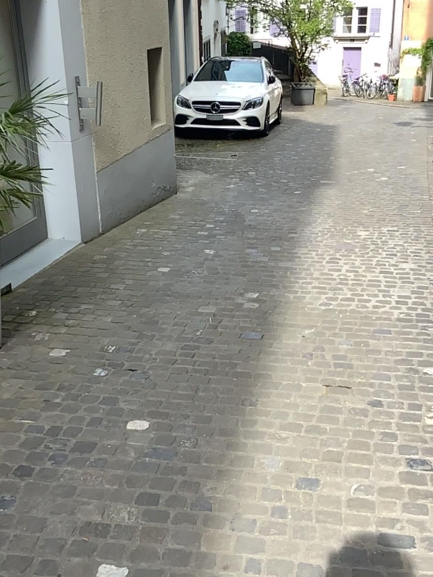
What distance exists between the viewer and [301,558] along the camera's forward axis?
235cm

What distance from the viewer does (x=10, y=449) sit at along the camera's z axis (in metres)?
2.96

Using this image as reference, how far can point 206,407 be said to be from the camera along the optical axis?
3317mm

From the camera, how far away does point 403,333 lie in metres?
4.14

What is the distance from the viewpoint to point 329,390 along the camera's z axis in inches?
137

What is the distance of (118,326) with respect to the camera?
422 centimetres

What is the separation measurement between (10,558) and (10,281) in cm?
274

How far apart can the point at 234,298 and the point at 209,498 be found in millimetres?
2120

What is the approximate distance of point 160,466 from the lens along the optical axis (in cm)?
285

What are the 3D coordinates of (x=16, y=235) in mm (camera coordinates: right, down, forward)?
(-1324, -352, 4949)

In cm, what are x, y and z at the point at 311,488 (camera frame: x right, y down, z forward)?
(34, 72, 272)

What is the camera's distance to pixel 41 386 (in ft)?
11.5

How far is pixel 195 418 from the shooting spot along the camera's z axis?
3.23 metres

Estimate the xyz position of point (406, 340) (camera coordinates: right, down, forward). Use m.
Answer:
(1.02, 0.28, 4.04)
